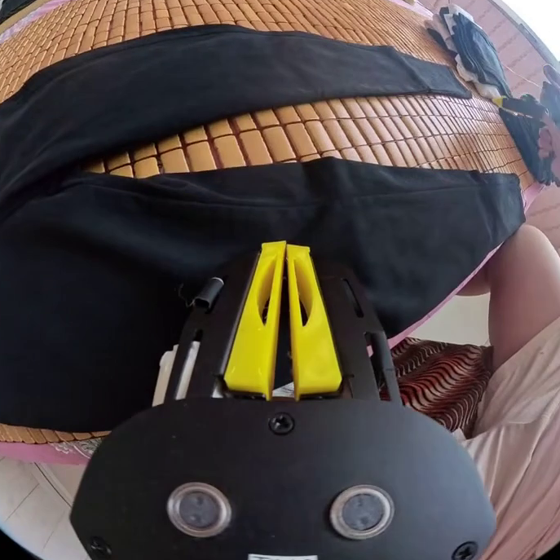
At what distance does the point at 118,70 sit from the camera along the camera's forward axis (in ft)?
0.48

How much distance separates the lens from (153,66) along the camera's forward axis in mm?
158

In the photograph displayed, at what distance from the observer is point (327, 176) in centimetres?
19.9

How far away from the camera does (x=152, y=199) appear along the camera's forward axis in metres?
0.16

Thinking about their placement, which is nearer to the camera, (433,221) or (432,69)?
(433,221)

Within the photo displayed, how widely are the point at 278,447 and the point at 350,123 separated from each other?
29.7 centimetres

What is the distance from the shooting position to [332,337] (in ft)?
0.26

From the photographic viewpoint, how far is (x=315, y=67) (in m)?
0.22

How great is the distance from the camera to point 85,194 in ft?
0.47

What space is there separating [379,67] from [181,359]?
1.533 feet

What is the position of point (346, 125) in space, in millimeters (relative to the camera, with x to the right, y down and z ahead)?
(78, -178, 221)

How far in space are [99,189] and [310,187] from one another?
0.19m

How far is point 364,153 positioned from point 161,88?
0.23 m

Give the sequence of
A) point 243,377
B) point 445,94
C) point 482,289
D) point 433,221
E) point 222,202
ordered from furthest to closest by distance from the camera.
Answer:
point 482,289, point 445,94, point 433,221, point 222,202, point 243,377

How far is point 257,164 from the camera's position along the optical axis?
0.626 feet

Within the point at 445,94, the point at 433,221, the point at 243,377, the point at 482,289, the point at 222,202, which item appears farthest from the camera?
the point at 482,289

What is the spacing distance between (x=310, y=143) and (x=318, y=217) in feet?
0.27

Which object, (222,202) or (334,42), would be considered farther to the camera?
(334,42)

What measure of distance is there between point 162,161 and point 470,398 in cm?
50.8

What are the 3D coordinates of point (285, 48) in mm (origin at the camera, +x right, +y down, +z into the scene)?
(4, -307, 207)

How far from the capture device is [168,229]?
0.544ft

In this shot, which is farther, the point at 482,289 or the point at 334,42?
the point at 482,289

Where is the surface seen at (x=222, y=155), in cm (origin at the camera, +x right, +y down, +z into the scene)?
(-5.4, -11.0, 18.3)
